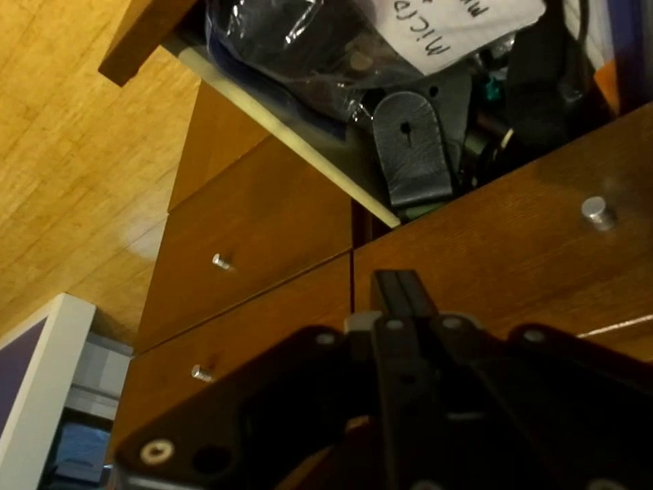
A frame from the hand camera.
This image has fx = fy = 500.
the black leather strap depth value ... 36.7 cm
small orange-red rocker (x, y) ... not in this picture
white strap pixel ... no white strap in this image
